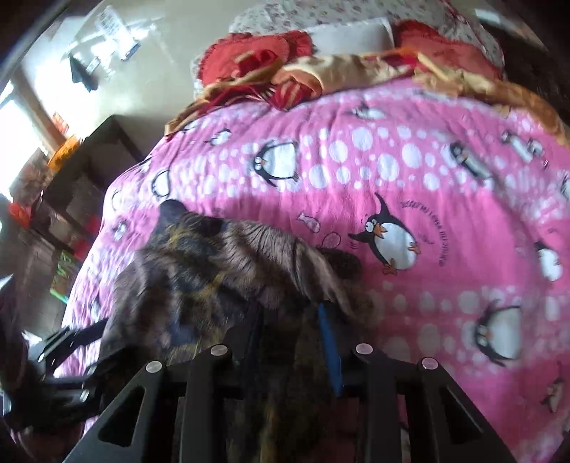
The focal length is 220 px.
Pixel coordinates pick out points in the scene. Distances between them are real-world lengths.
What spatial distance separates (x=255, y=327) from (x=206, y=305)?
4.8 cm

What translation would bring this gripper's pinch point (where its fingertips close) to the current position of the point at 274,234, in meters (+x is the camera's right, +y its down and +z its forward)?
(-0.009, -0.048, 0.012)

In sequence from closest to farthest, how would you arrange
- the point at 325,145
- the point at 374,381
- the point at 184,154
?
the point at 374,381, the point at 325,145, the point at 184,154

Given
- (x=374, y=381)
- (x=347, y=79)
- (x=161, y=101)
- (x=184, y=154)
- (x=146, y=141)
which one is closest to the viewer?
(x=374, y=381)

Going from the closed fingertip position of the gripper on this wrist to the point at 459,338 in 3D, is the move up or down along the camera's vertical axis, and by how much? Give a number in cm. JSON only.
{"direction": "down", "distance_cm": 2.1}

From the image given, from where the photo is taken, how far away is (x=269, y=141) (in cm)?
21.1

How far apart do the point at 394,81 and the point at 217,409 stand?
39.7 cm

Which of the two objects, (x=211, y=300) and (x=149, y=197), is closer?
(x=211, y=300)

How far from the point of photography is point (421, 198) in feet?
0.467

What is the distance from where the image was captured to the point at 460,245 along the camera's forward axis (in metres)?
0.123

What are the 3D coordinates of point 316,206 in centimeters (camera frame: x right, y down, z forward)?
(2.5, -3.8, 17.9)

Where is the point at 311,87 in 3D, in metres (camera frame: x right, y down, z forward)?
(0.033, -0.221, 0.232)

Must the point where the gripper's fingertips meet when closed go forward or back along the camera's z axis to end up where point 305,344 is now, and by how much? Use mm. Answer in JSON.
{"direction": "back", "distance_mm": 20}

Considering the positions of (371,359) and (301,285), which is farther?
(301,285)

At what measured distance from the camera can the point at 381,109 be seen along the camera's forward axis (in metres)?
0.179

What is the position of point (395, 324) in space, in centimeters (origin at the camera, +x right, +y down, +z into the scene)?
(7.1, 4.7, 12.5)

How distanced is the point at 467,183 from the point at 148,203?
0.393m

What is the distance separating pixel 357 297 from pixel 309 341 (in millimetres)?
39

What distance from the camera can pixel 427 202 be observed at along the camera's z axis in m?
0.140

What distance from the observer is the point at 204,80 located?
60.0 cm

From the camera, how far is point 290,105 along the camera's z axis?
251mm

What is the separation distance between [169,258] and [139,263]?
1.48 inches

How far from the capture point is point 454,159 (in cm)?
13.0

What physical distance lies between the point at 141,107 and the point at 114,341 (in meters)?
1.626

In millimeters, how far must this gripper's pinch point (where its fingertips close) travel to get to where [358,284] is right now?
52

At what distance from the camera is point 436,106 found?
6.40 inches

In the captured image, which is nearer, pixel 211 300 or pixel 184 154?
pixel 211 300
